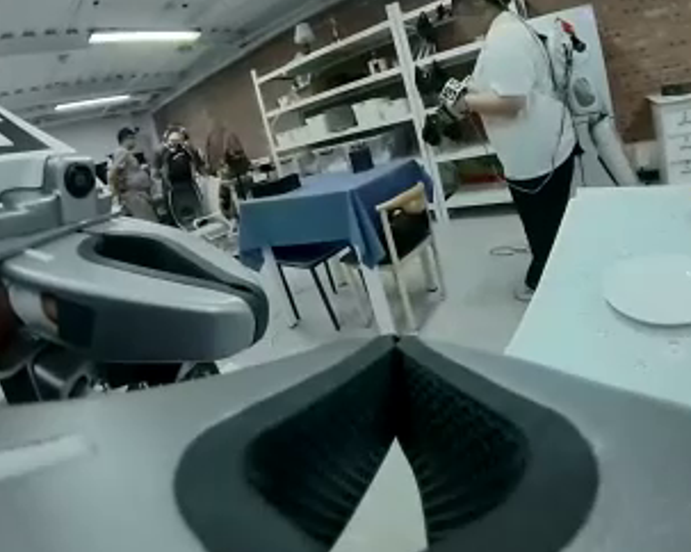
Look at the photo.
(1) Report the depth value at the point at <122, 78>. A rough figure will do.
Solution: About 438 centimeters.
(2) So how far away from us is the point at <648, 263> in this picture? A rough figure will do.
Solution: About 36 centimeters.
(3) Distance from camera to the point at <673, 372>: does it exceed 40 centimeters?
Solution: No.
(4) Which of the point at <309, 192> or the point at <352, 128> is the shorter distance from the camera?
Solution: The point at <309, 192>.
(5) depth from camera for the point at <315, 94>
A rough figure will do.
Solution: About 315 centimeters.
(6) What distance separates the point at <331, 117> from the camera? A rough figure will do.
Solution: About 314 centimeters.
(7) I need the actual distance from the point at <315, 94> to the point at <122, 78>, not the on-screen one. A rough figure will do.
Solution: About 363 centimeters.
